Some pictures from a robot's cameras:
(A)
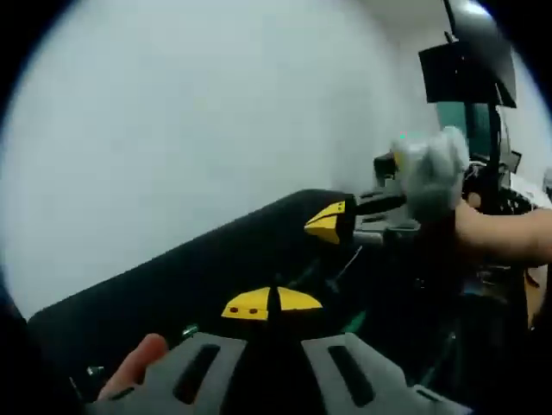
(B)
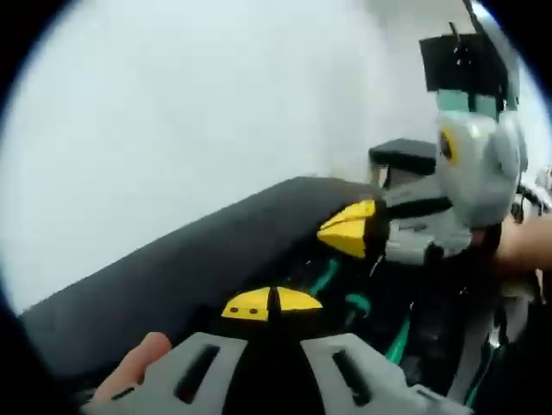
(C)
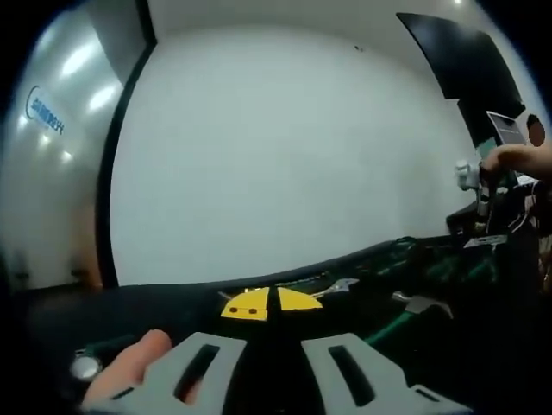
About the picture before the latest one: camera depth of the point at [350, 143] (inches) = 31.6
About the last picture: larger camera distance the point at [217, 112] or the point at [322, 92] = point at [322, 92]
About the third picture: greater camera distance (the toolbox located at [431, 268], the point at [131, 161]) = point at [131, 161]
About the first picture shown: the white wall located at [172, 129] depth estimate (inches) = 13.0
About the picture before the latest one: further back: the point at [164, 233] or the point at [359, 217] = point at [164, 233]
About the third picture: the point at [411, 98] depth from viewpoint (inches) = 41.4
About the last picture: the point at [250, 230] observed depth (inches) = 25.4
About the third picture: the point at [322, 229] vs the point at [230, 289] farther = point at [322, 229]
